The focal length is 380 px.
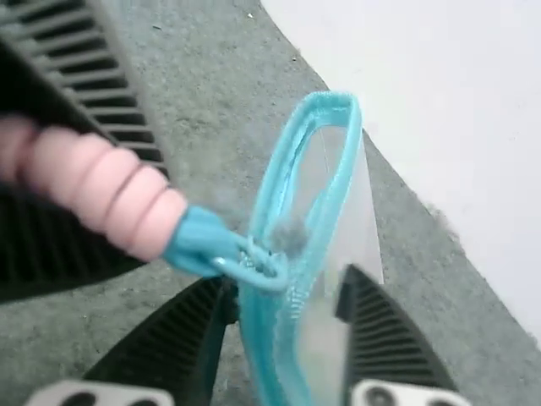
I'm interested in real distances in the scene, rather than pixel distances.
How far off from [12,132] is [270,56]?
461 mm

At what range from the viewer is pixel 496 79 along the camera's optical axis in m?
0.390

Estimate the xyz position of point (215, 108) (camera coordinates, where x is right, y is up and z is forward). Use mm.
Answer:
(-64, 96, 387)

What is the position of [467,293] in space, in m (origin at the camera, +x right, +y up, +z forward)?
(0.194, -0.093, 0.394)

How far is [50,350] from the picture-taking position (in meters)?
0.207

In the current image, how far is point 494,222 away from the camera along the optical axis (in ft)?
1.416

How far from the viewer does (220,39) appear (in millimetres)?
468

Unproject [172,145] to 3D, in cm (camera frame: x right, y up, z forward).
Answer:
(-9.2, 5.0, 33.2)

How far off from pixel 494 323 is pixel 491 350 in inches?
1.37

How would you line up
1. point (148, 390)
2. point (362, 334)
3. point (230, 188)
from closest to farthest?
point (148, 390) < point (362, 334) < point (230, 188)

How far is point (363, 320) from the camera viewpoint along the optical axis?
0.104m

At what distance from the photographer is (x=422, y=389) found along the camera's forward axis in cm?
8.0

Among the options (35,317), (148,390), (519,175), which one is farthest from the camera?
(519,175)

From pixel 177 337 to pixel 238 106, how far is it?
0.340 metres

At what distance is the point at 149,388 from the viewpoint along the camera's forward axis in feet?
0.259

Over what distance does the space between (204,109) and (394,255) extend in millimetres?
238

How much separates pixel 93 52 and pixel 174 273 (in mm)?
207

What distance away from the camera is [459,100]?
427 mm

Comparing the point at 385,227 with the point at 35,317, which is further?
the point at 385,227

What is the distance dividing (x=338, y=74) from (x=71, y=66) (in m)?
0.487

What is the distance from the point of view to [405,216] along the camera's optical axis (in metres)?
0.428

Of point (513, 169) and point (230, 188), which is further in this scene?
point (513, 169)

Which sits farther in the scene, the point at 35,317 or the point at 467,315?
the point at 467,315
